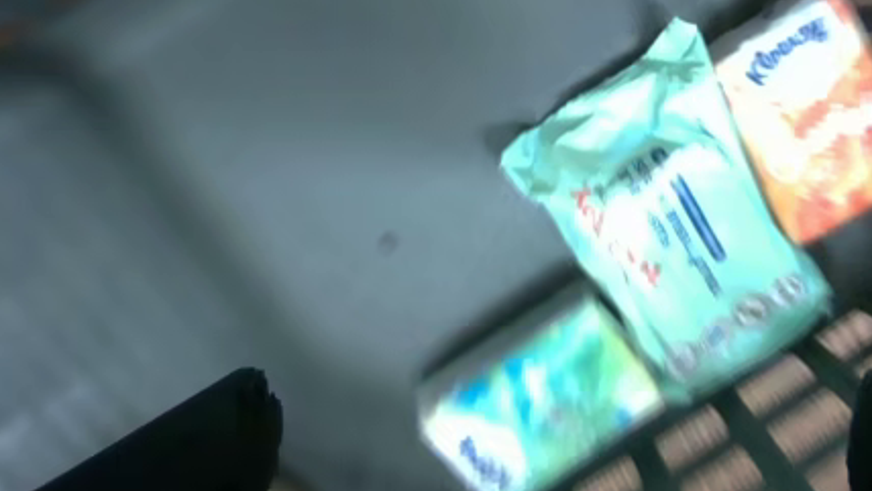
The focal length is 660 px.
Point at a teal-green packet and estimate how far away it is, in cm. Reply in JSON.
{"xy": [630, 164], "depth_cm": 22.5}
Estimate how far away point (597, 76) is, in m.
0.242
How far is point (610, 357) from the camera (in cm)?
23.5
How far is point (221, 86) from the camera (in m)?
0.225
